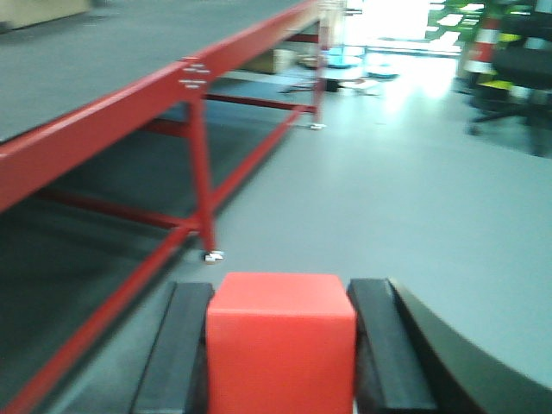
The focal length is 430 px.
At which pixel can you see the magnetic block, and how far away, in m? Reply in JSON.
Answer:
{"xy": [282, 354], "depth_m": 0.097}

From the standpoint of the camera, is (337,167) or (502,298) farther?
(337,167)

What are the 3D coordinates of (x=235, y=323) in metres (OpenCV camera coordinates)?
(-0.009, 0.030, 0.097)

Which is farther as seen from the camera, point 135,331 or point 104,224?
point 104,224

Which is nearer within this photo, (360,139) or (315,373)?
(315,373)

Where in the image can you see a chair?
(517, 78)

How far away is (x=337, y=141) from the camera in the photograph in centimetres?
254.3

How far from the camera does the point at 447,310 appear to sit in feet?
4.655

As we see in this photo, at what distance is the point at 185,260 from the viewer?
1.681 m

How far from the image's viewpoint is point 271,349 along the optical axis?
97 millimetres

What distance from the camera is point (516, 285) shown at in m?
1.506

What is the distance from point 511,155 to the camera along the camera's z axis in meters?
2.325

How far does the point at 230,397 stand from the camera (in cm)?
10.0

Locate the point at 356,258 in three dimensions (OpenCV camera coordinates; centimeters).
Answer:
(31.3, 26.2, 165.5)

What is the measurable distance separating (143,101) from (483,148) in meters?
2.003

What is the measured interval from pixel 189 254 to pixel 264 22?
0.952 meters

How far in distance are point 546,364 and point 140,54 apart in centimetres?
149.0

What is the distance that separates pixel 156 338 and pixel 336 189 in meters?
2.020

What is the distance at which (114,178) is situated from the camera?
7.460 feet
